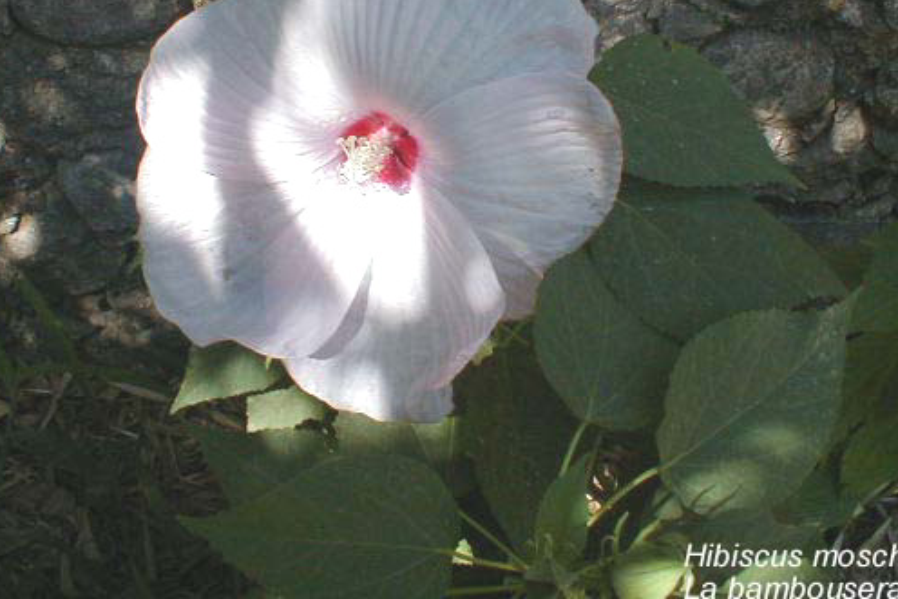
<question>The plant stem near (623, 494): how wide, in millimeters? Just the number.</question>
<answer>4</answer>
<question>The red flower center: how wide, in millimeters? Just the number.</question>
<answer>32</answer>
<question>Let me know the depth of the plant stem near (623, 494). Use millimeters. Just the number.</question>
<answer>677</answer>
